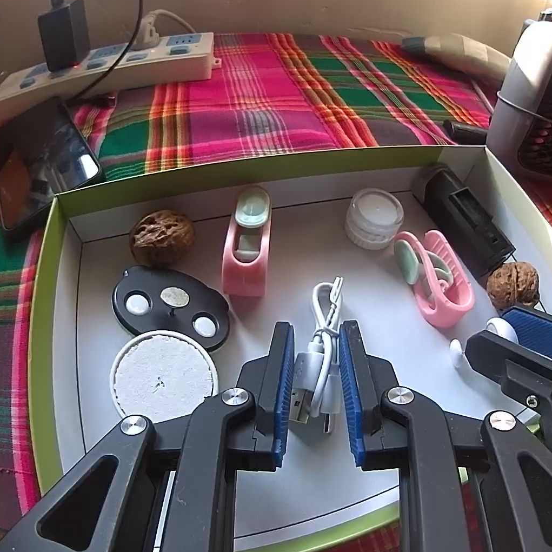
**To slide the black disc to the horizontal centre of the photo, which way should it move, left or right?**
Right.

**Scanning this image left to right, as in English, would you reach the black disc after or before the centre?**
Before.

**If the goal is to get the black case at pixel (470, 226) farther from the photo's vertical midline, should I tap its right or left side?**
Left.

